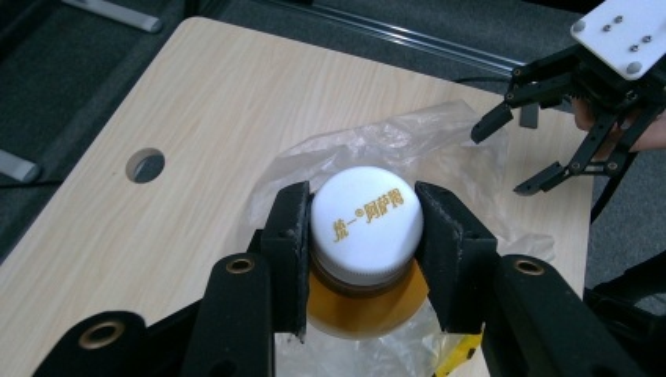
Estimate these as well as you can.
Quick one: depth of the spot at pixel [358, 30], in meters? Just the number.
1.386
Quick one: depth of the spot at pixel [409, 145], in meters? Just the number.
0.394
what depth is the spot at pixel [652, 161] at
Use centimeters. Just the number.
111.0
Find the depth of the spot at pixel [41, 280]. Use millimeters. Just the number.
372
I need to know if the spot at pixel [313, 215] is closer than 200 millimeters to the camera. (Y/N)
Y
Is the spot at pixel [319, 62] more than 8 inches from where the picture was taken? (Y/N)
Y
